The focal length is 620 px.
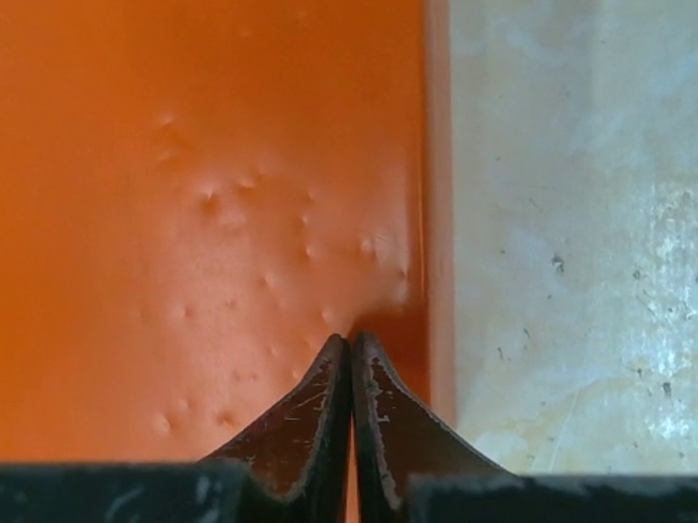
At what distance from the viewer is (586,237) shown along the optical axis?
0.673ft

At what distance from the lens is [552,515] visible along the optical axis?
3.2cm

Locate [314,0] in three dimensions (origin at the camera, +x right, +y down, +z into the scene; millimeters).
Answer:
(-8, -60, 142)

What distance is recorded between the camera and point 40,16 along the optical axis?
6.35 inches

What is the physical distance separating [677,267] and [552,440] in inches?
2.91

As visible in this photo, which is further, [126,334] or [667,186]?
[667,186]

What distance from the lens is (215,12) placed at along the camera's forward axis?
150mm

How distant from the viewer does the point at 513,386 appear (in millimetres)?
219

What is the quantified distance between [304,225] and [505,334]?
0.10 metres

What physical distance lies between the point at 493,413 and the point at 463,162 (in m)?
0.09

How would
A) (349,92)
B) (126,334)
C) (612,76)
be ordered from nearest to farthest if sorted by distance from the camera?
(349,92), (126,334), (612,76)

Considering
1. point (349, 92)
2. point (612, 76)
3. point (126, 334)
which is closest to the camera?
point (349, 92)

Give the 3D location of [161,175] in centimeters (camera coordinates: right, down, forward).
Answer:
(-4.8, -2.2, 16.0)

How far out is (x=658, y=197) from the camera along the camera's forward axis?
198mm

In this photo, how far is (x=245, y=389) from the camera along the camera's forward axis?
16.2 cm

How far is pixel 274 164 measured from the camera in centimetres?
15.1

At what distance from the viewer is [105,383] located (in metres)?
0.17

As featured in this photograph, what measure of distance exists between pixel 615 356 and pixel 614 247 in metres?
0.04

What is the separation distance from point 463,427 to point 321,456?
157 millimetres

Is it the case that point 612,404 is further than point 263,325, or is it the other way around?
point 612,404

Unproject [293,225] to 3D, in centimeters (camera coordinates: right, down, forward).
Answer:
(-1.4, -0.9, 15.2)

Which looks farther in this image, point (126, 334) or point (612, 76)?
point (612, 76)

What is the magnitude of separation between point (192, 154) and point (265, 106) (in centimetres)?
2.3
